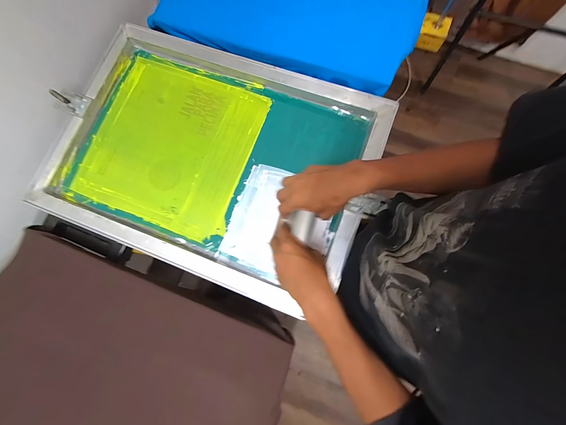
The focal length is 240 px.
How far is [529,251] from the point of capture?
7.32 inches

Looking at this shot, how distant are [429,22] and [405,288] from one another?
2.204ft

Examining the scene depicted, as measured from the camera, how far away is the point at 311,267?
0.328 m

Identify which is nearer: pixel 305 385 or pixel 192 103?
pixel 192 103

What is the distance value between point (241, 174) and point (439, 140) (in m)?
1.417

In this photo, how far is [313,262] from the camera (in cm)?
33.8

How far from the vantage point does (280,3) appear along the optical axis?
2.397ft

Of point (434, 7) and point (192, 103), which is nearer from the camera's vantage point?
point (192, 103)

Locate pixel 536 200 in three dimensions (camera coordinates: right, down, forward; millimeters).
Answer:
(194, -9, 184)

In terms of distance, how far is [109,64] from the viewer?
55.5 centimetres

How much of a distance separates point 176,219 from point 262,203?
0.183 m

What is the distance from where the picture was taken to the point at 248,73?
536 millimetres

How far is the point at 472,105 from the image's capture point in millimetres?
1438

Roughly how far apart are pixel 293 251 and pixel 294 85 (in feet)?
1.230

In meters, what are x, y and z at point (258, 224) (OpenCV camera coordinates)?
(-0.050, 0.024, 0.495)

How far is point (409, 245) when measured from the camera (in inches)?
11.37

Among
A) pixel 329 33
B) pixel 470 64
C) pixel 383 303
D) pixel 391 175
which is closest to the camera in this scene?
pixel 383 303

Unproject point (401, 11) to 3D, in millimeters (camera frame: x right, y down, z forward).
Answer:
(338, -572, 688)

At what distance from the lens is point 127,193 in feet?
1.717

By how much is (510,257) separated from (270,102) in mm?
498

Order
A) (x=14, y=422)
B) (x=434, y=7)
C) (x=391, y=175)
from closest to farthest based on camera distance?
(x=391, y=175), (x=14, y=422), (x=434, y=7)

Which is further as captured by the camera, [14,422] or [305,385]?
[305,385]

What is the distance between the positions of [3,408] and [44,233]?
320 millimetres
